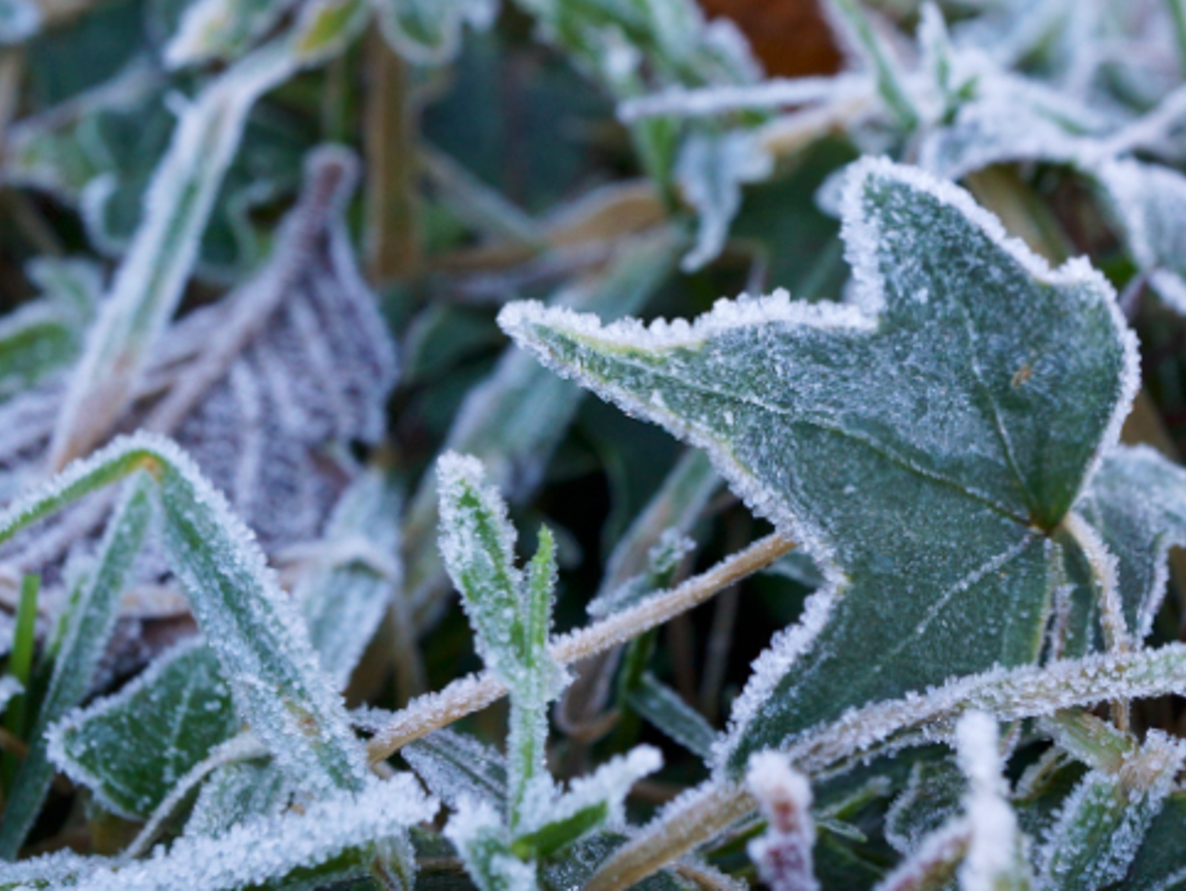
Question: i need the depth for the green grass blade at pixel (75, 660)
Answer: About 14cm.

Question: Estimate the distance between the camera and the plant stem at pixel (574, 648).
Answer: 13cm.

